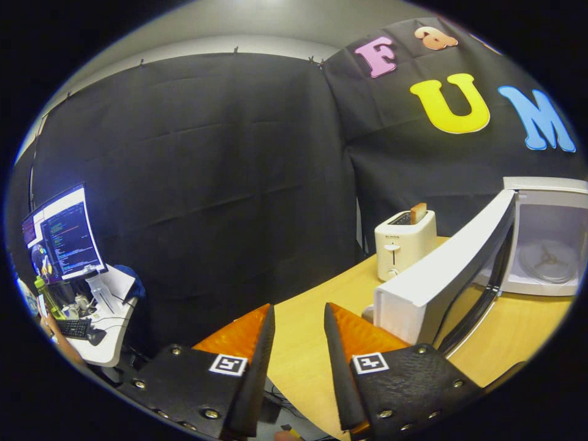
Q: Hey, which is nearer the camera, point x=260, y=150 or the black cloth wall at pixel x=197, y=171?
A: black cloth wall at pixel x=197, y=171
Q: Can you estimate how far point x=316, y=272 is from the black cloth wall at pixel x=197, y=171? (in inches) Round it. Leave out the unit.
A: 31
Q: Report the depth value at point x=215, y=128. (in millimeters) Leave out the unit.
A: 718
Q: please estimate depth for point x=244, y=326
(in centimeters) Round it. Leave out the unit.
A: 10
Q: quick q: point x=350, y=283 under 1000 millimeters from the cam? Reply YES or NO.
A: YES
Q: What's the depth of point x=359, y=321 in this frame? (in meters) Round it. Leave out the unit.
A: 0.10
